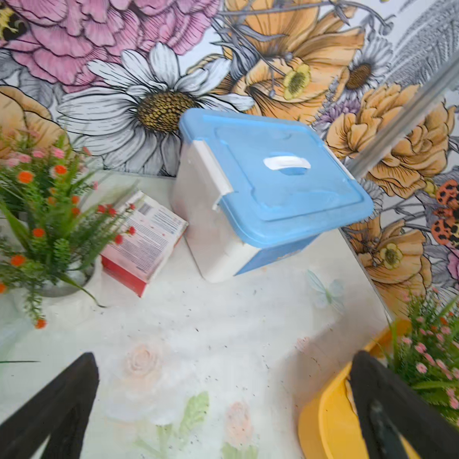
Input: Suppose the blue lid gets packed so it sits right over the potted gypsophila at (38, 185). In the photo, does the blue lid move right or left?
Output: Left.
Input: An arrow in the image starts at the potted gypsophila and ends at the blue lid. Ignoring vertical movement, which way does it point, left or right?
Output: Right.
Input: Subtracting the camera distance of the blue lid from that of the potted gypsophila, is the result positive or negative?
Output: Negative.
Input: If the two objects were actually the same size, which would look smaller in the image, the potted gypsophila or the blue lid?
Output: The blue lid.
